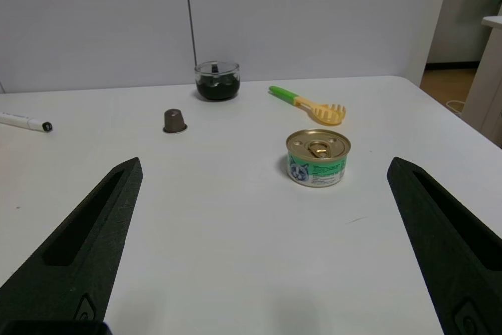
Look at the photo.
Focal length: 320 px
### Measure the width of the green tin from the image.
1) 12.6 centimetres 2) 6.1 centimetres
2

